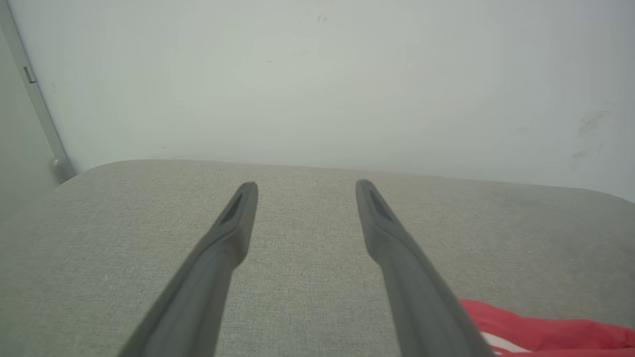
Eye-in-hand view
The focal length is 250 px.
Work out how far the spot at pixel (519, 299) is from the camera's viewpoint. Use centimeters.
Roughly 24.1 cm.
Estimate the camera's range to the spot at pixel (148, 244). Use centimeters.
Its depth is about 26.6 cm.
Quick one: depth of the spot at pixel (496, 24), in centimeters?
That's 49.9 cm.
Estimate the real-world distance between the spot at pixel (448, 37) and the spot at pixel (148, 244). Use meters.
Roughly 0.643 m.
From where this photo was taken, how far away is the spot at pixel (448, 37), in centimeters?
It's roughly 51.1 cm from the lens.
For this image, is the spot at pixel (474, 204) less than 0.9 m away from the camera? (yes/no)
yes
